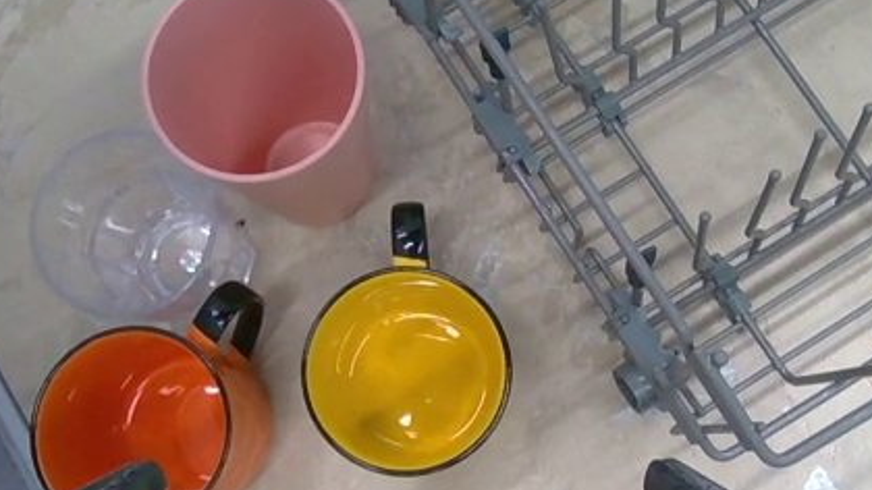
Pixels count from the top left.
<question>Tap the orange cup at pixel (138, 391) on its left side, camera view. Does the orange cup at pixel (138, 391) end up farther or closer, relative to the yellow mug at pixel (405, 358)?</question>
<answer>closer</answer>
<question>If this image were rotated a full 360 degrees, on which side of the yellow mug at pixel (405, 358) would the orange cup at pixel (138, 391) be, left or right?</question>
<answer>left</answer>
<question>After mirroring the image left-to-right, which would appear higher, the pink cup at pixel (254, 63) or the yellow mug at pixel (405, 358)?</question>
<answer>the pink cup</answer>
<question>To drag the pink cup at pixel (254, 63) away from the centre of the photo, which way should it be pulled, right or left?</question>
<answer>left</answer>
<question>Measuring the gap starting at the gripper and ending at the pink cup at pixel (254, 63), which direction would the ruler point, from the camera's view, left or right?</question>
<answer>left</answer>
